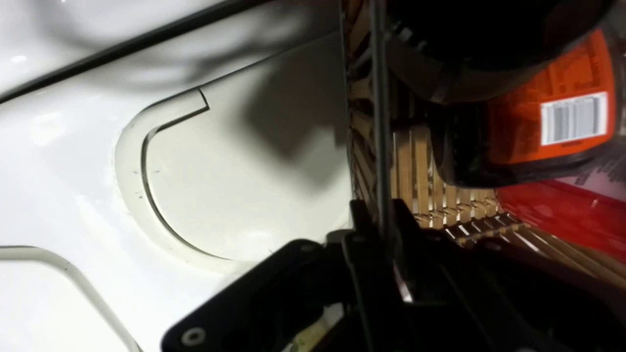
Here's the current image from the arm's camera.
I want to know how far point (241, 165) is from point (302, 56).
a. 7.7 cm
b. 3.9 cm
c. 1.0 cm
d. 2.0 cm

a

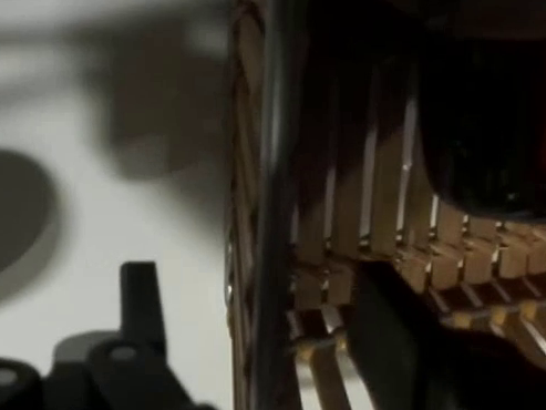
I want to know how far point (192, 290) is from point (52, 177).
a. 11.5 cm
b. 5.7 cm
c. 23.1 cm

b

